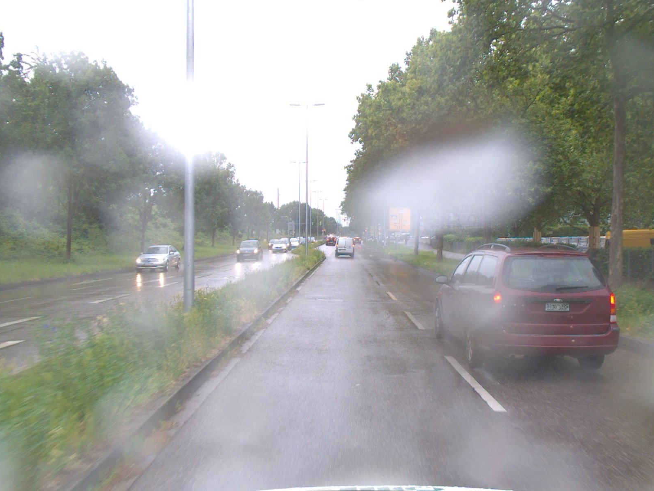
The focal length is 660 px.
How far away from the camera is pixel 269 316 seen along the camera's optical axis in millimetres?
13049

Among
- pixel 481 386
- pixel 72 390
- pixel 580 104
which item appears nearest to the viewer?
pixel 72 390

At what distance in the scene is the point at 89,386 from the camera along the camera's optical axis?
5183 mm

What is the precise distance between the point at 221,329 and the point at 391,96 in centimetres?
2161

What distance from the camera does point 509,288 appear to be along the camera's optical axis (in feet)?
23.4

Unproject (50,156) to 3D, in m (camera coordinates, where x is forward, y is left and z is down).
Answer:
(37.40, 15.32, -4.68)

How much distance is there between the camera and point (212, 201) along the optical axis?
232ft

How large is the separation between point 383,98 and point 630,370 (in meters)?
23.2

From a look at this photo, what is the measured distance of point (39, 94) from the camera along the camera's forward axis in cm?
2848

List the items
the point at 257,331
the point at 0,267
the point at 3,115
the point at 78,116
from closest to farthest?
1. the point at 257,331
2. the point at 3,115
3. the point at 0,267
4. the point at 78,116

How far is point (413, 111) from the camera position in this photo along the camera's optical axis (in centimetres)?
2791

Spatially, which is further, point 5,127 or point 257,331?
point 5,127

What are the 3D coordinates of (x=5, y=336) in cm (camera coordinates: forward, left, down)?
(1105, 525, 141)

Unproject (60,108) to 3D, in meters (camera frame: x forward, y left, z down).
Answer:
(41.54, 16.42, -8.05)

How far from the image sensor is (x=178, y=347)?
23.1 feet

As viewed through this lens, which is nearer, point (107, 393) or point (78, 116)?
point (107, 393)

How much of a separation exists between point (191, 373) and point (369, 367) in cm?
222

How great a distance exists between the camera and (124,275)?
38921 mm

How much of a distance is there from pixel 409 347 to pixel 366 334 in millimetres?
1462

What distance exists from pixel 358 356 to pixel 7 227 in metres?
42.4

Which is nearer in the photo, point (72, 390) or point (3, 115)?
point (72, 390)

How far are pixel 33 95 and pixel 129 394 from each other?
88.3 feet

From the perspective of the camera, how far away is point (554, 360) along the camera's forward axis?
6.92 meters
